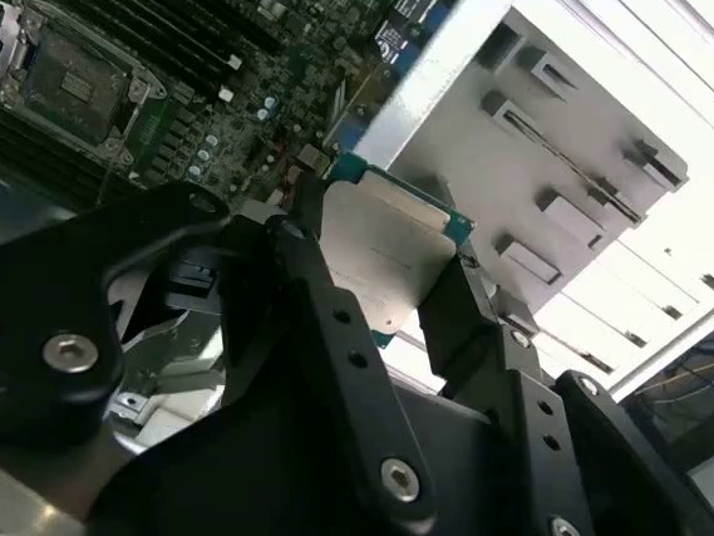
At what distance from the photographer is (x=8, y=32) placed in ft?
0.98

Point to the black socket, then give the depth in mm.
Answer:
(75, 83), 324 mm

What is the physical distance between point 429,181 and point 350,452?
32.9 cm

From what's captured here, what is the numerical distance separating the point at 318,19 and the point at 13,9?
184 mm

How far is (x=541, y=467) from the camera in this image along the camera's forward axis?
0.08 metres

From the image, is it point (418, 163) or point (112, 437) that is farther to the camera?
point (418, 163)

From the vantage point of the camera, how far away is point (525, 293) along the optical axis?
0.43m

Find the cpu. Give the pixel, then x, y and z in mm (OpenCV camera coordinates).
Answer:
[382, 246], at (7, -6, 144)

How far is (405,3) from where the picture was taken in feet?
1.00

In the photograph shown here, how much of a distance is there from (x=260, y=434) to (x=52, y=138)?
36.1cm

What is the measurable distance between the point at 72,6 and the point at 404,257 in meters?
0.29

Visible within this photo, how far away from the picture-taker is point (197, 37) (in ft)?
1.02

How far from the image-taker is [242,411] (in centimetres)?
7.1

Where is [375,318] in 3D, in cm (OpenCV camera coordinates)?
(0.6, 1.6, 15.4)

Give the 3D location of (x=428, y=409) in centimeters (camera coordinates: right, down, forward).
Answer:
(1.2, 2.5, 8.6)

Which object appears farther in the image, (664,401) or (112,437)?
(664,401)

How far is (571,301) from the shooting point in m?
0.44

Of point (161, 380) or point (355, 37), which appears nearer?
point (161, 380)

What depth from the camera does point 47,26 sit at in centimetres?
30.5
